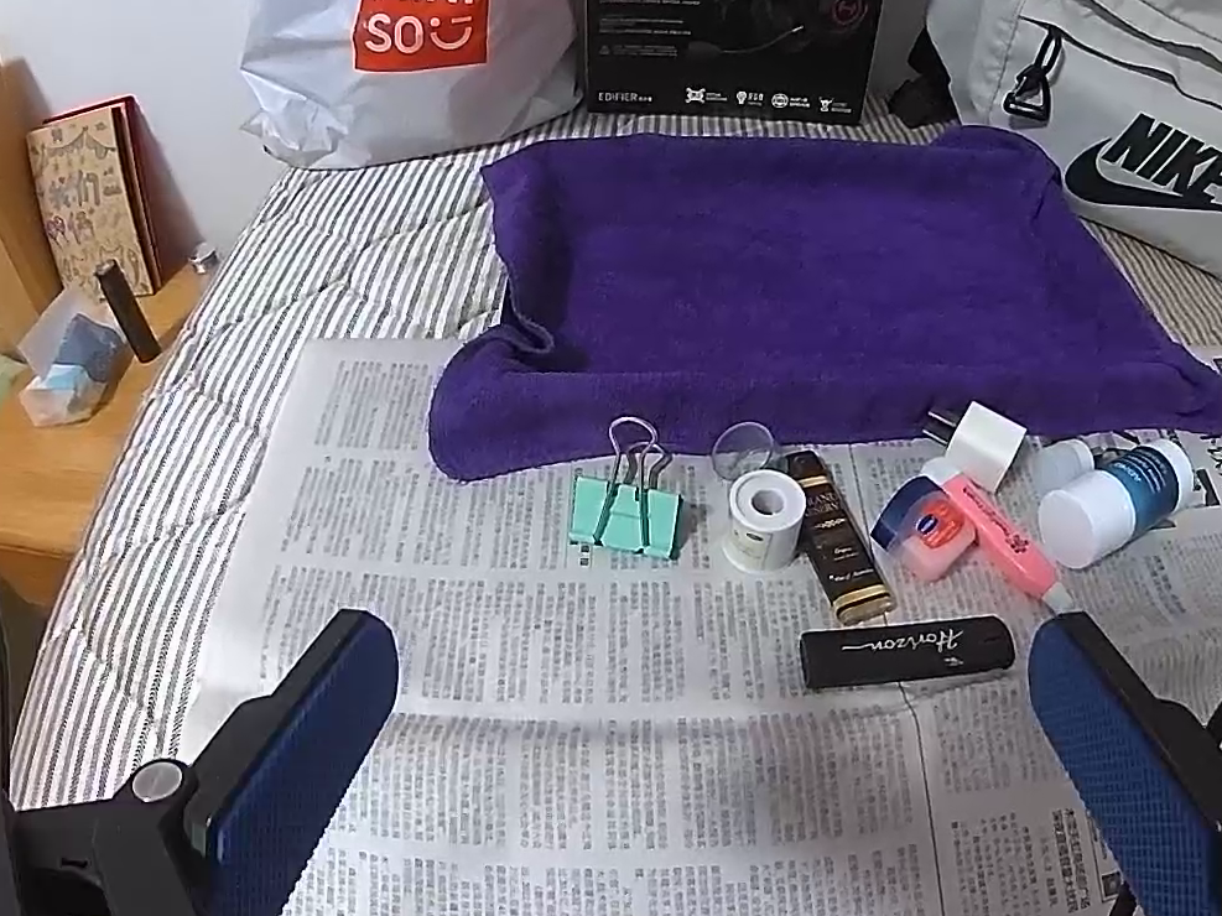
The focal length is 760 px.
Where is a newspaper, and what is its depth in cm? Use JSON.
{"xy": [633, 890], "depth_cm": 20.2}
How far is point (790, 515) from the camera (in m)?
0.28
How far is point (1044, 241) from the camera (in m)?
0.44
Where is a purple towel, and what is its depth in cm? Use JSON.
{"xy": [825, 292], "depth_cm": 40.1}
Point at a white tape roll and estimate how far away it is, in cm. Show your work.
Location: (763, 504)
Edge pixels: (759, 571), (770, 469)
Size in the image = sqrt((770 - 759)^2 + (571 - 469)^2) = 103 px
Physical size: about 3.9 cm
Distance from the camera = focal length * physical size / size in the image = 760 * 3.9 / 103 = 28.8 cm
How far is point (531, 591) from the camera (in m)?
0.28
